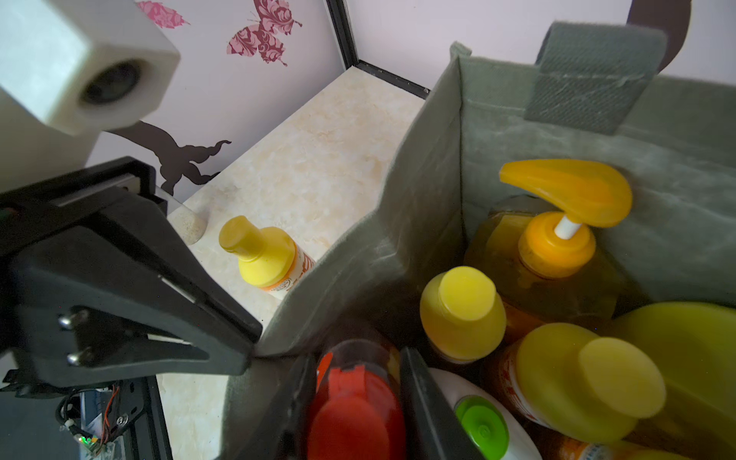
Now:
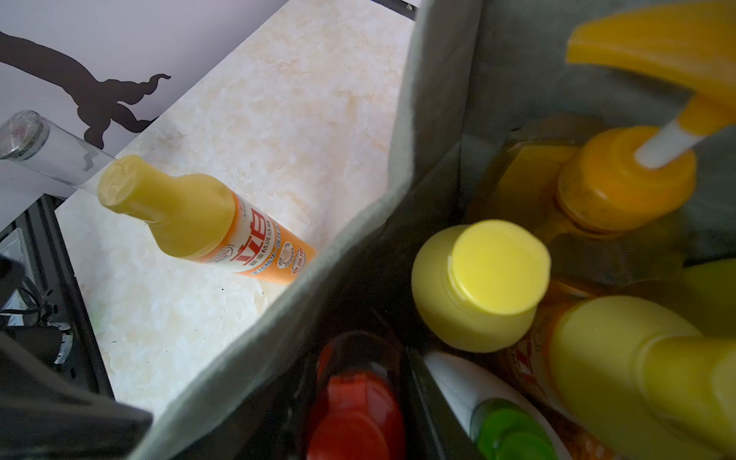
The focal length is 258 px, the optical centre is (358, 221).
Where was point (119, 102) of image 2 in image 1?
[190, 162]
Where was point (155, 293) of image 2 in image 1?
hidden
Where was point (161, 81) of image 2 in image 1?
[224, 145]
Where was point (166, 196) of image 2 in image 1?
[257, 243]
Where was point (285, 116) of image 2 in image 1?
[322, 175]
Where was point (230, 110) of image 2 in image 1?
[277, 170]
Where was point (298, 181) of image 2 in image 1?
[330, 229]
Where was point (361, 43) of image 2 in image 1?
[385, 119]
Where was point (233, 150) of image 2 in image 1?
[277, 202]
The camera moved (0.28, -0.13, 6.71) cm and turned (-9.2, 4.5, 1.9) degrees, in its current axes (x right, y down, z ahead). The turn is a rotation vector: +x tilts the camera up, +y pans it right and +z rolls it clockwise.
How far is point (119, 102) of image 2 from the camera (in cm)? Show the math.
Same point in image 1: (190, 162)
Lens distortion: small, but non-square pixels can throw off triangulation
Estimated depth ≈ 51.0 cm
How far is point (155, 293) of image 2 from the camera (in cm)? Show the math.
Same point in image 1: hidden, so can't triangulate
Estimated depth ≈ 38.3 cm
